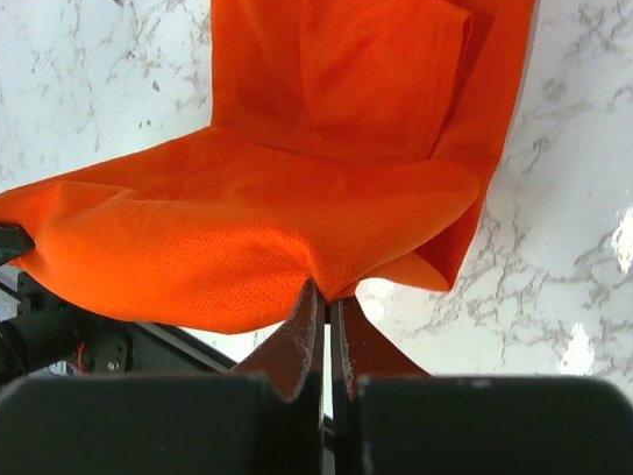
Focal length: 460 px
**What distance is the spot at pixel column 248, row 120 from the camera at? Round it.**
34 cm

**At what distance from the camera does the spot at pixel column 250, row 123 appear? Round it.**
34 cm

**Give me the depth of the spot at pixel column 319, row 335. Round it.**
10 cm

**Range to the spot at pixel column 31, row 231? Round it.**
23 cm

**Can you tell me which is farther away, the spot at pixel column 278, row 262 or the spot at pixel column 538, row 51?**
the spot at pixel column 538, row 51

**How far does the camera sit from the spot at pixel column 56, row 441? Round it.**
3 cm

